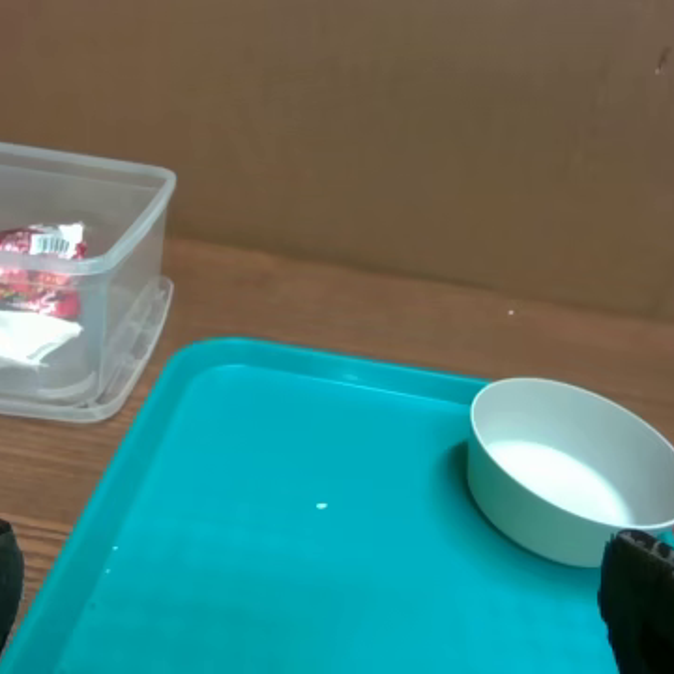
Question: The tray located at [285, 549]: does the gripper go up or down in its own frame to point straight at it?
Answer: down

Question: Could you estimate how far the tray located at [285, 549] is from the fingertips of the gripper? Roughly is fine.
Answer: roughly 22 centimetres

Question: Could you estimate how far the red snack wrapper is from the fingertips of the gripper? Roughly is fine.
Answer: roughly 28 centimetres

